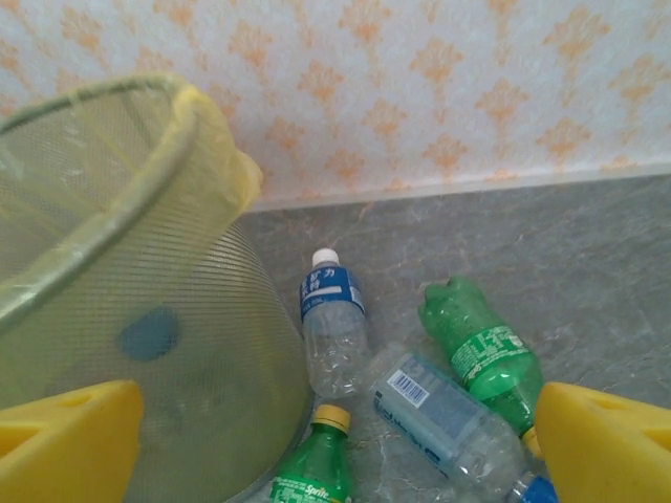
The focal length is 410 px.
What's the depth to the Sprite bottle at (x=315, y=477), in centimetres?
29.4 cm

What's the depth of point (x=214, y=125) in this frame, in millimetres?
232 mm

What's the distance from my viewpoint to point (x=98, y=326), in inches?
6.8 in

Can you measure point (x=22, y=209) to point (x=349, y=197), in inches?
15.3 in

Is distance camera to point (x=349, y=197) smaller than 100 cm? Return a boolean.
True

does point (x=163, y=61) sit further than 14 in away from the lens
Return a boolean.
True

